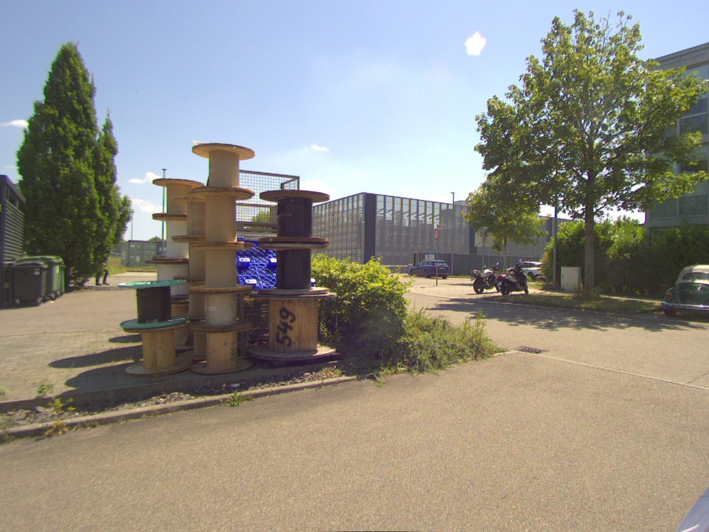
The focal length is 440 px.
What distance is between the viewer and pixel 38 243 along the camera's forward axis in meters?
16.5

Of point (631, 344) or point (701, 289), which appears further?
point (701, 289)

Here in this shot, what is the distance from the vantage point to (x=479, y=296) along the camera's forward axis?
54.6 ft

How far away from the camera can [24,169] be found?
16.8 metres

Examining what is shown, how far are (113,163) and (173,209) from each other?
13.6 m

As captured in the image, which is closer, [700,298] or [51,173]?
[700,298]

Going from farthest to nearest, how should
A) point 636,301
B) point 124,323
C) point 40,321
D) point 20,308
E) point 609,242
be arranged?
point 609,242 → point 636,301 → point 20,308 → point 40,321 → point 124,323

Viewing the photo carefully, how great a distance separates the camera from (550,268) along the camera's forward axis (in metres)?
21.1

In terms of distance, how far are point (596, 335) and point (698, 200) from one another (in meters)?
15.8

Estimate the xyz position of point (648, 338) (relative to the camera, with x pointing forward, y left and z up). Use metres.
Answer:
(8.39, -5.80, -1.38)

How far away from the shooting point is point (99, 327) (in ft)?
29.7

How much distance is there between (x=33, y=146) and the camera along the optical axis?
55.1 ft

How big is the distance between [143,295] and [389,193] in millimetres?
47988

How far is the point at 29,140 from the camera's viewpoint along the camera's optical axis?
16910mm

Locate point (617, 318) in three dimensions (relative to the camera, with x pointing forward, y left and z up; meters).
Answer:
(11.31, -6.98, -1.32)

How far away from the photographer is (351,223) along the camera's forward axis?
53.1 meters

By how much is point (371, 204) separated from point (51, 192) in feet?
121

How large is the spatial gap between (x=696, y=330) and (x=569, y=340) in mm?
3709

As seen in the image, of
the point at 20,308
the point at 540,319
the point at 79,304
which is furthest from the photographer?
the point at 79,304

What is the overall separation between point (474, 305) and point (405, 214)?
133 ft

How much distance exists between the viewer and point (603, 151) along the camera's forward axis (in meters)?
14.9

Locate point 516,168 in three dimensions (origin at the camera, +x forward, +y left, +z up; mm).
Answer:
(14043, -5304, 3059)

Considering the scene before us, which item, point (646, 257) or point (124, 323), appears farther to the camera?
point (646, 257)
